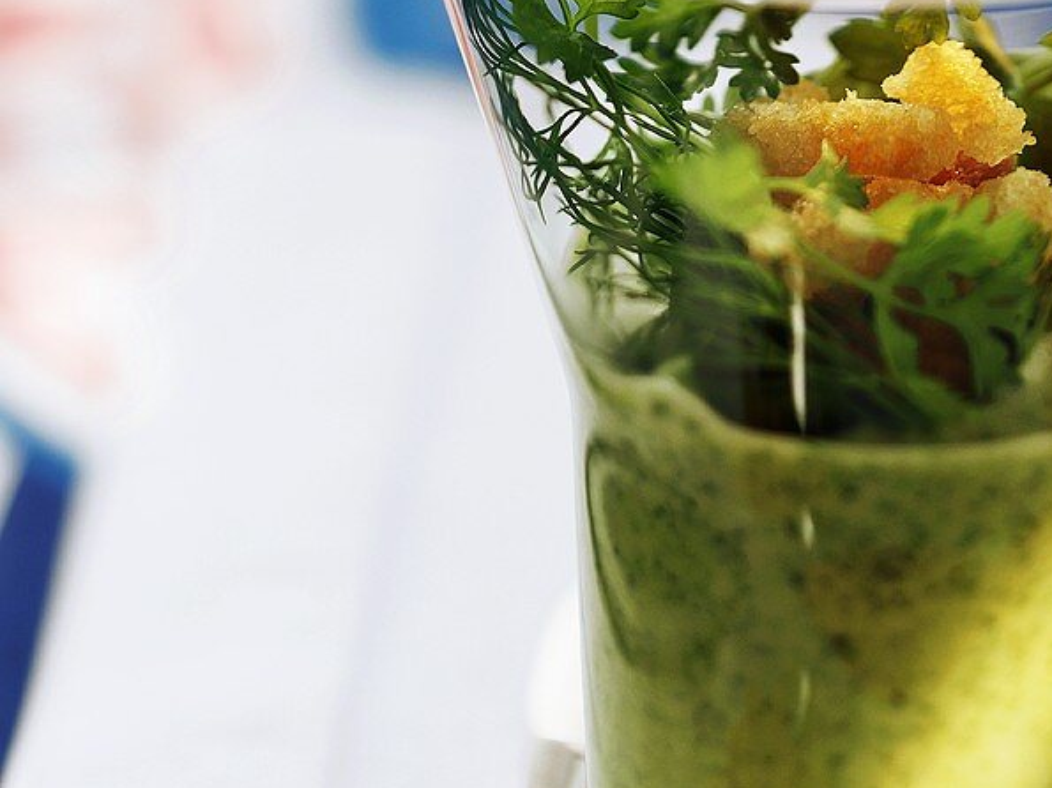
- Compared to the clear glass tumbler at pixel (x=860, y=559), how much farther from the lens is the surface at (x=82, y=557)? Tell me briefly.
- The surface at (x=82, y=557) sits 81 millimetres further back.
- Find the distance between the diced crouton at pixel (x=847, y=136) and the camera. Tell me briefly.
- It's about 262 millimetres away.
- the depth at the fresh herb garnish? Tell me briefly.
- It's about 250 millimetres away.
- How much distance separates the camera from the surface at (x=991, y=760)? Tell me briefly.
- Approximately 270 millimetres.
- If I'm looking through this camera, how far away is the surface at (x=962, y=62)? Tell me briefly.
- 261 millimetres or so.
